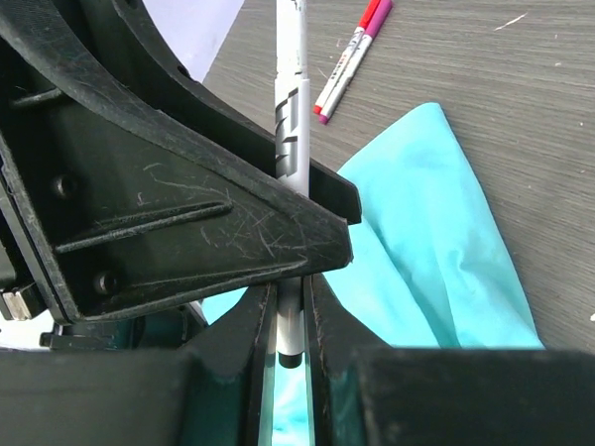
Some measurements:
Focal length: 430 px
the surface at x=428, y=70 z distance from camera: 15.3 inches
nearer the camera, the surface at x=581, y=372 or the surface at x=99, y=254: The surface at x=581, y=372
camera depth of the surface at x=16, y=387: 1.2 inches
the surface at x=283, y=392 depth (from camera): 13.5 inches
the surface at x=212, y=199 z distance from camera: 4.6 inches
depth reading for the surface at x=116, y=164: 4.6 inches
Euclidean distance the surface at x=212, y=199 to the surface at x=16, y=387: 3.4 inches
